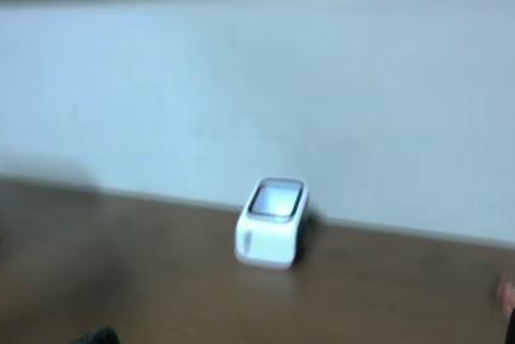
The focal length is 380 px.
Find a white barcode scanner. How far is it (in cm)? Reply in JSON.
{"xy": [273, 214], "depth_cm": 54.9}
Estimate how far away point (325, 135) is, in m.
0.63
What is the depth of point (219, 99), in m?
0.66
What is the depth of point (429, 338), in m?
0.42
